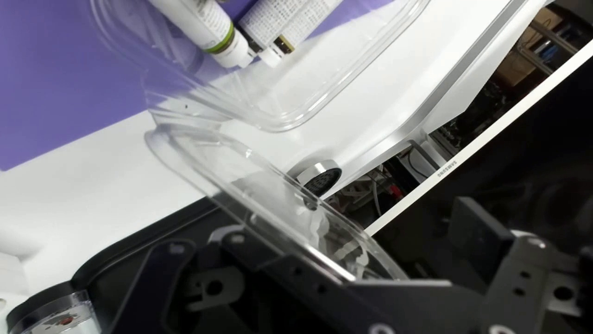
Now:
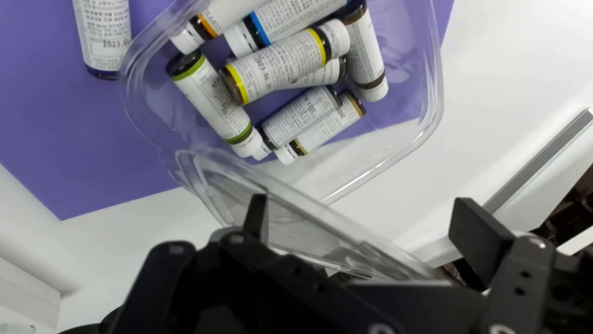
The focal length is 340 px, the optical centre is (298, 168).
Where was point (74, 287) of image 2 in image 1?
[35, 248]
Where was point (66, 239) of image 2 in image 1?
[15, 195]
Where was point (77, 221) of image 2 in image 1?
[25, 171]
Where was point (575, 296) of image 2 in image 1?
on the gripper
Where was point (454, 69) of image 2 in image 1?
out of view
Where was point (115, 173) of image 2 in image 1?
[65, 102]
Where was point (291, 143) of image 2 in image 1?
[276, 40]
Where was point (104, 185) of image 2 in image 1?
[54, 119]
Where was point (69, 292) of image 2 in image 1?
[29, 254]
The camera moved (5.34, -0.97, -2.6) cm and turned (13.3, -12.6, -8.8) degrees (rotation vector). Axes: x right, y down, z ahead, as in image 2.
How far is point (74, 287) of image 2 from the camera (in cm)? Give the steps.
In image 1: (35, 248)
Lens distortion: small
With the camera's turn undone = (35, 248) rotated by (-13.3, 12.6, 8.8) degrees = (112, 286)
Disparity in x = 112 - 74 = 38 px
Pixels from centre = 112 - 298 = -186 px
Depth = (focal length * move right - pixels from centre * move ahead) / disparity = (340 * 5.34 - (-186) * (-2.6)) / 38 = (1815.6 - 483.6) / 38 = 1332 / 38 = 35.1 cm
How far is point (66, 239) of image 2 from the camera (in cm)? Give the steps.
In image 1: (15, 195)
Lens distortion: small
With the camera's turn undone = (15, 195) rotated by (-13.3, 12.6, 8.8) degrees = (111, 233)
Disparity in x = 111 - 66 = 45 px
Pixels from centre = 111 - 298 = -187 px
Depth = (focal length * move right - pixels from centre * move ahead) / disparity = (340 * 5.34 - (-187) * (-2.6)) / 45 = (1815.6 - 486.2) / 45 = 1329.4 / 45 = 29.5 cm
